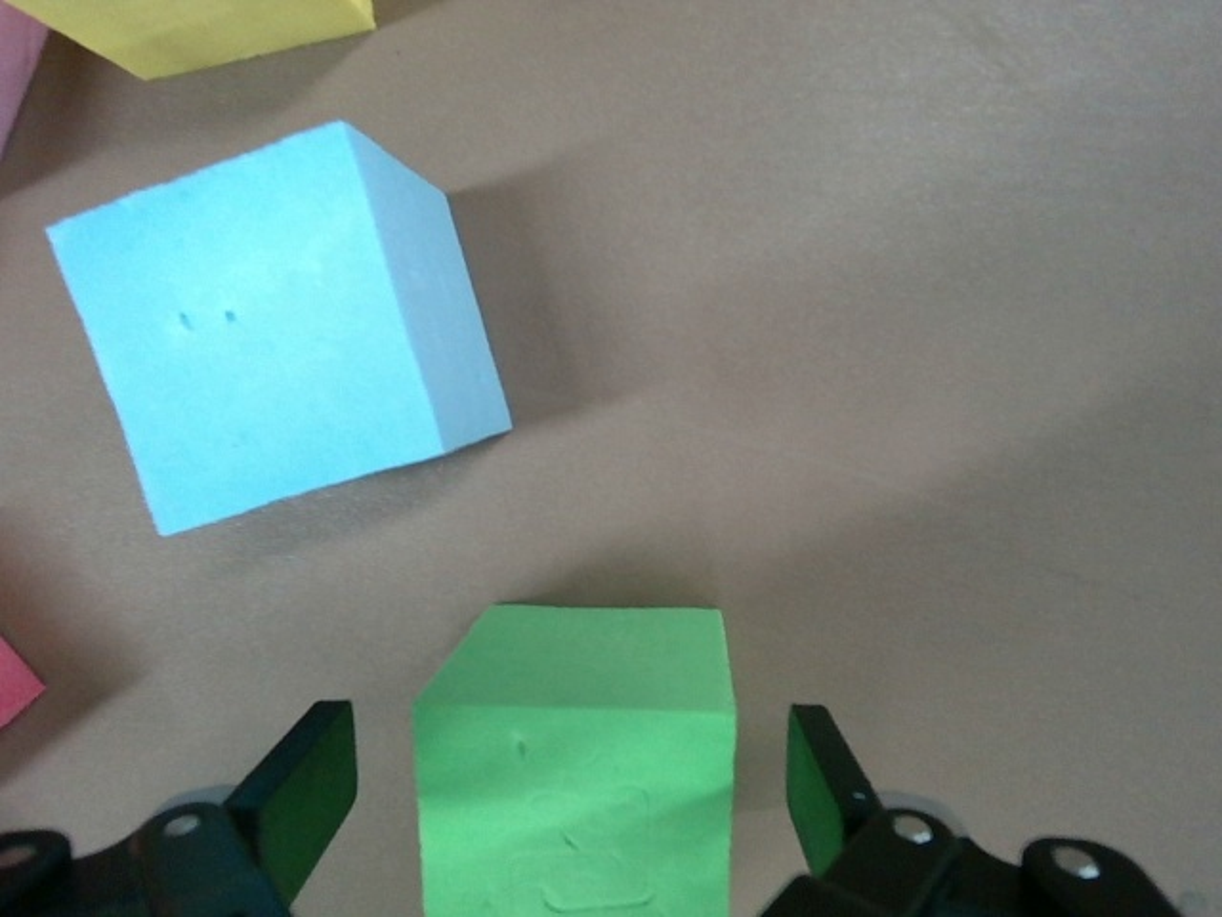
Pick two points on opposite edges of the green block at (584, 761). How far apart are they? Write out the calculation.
Actual span ≈ 5.9 cm
Edges: (417, 761), (732, 761)
Span in pixels = 732 − 417 = 315 px
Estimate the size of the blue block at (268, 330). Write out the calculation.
Actual span ≈ 7.9 cm
Edges: (108, 389), (463, 260)
Span in pixels = √((463 − 108)² + (389 − 260)²) = 378 px
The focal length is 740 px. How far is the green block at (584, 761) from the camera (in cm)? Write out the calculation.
Distance from the camera = focal length × actual span ÷ span in pixels = 740 × 5.9 ÷ 315 = 13.9 cm
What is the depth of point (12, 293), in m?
0.197
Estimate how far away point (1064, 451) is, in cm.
18.2
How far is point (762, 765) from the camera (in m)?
0.199
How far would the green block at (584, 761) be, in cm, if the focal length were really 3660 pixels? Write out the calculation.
Distance from the camera = focal length × actual span ÷ span in pixels = 3660 × 5.9 ÷ 315 = 68.6 cm
